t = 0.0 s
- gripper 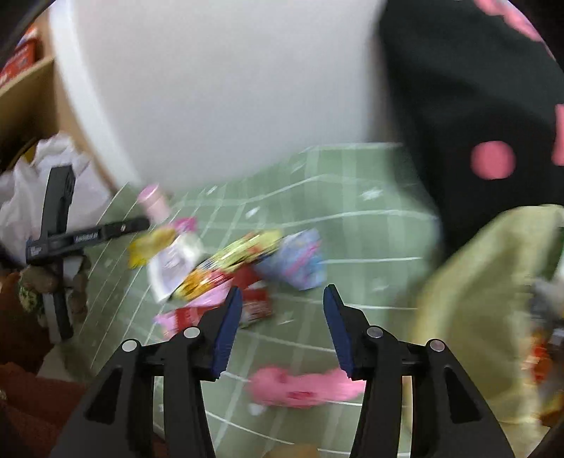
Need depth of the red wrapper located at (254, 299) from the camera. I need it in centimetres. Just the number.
20.7
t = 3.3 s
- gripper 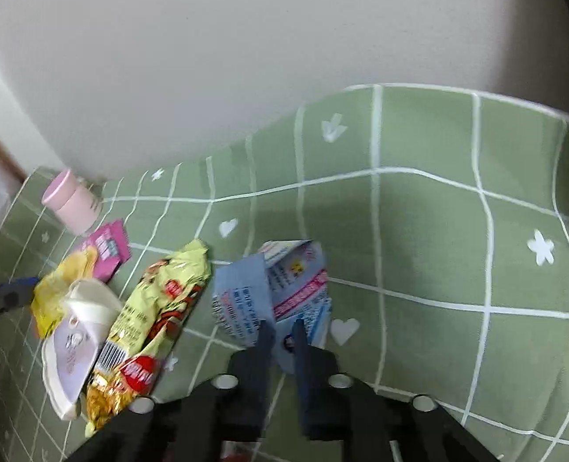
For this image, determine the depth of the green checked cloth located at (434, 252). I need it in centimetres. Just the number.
8.8
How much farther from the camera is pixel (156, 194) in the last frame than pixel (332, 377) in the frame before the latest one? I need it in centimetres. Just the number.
9.5
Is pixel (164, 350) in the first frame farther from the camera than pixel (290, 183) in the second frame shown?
No.
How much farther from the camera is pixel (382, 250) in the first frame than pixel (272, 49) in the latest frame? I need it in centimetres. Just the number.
5.3
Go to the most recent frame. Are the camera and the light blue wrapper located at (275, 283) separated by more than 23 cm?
No.
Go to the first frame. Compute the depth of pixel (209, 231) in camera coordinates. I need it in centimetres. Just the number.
32.8
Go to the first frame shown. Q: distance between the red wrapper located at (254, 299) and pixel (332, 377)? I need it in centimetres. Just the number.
10.5
